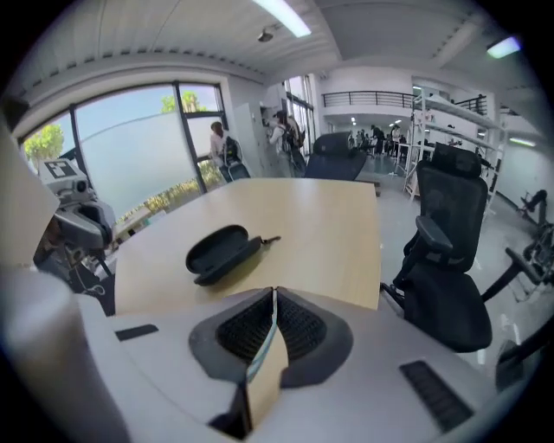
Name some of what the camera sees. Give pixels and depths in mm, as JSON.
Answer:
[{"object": "case", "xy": [224, 252], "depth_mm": 300}]

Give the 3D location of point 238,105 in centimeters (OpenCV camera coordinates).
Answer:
(-74.3, -236.7, 200.4)

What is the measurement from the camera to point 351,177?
0.657 metres

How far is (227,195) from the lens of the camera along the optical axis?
746 millimetres

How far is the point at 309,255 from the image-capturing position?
0.892ft

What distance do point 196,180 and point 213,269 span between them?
2.531 metres

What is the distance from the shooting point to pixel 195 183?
2.151 meters

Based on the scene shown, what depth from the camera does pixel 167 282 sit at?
0.838 feet

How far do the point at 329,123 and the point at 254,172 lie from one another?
17.766ft

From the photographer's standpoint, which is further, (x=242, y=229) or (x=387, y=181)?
(x=387, y=181)

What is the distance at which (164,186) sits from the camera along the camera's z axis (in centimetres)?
170.5

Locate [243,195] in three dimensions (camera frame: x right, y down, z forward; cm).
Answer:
(-17.5, -15.9, 68.8)

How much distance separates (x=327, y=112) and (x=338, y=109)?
0.502m

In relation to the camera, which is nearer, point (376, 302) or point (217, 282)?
point (376, 302)

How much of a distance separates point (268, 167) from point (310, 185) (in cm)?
223.9

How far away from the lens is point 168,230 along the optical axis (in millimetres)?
490

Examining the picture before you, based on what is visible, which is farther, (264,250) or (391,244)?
(391,244)

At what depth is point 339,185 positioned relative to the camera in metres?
0.589
